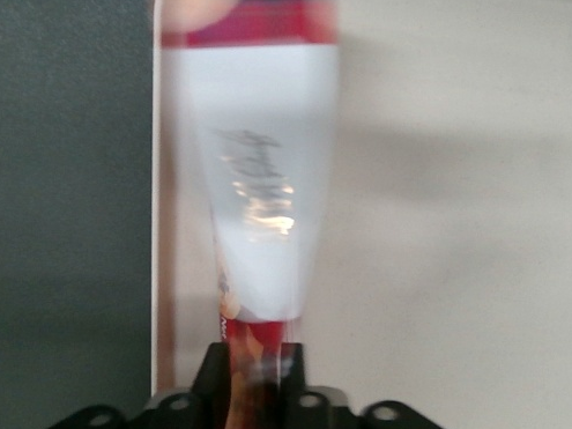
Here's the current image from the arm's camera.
Input: From this vantage point, how far off is the tray at pixel (x=466, y=224)? Use cm. No need to be exact.
Output: 23 cm
Input: As seen in the photo, which lies farther from the camera: the box at pixel (x=253, y=189) or the surface at (x=118, y=87)?
Output: The surface at (x=118, y=87)
Input: what's the real distance the surface at (x=480, y=178) to the box at pixel (x=253, y=189)
Use cm. No need to be exact.
Output: 14 cm
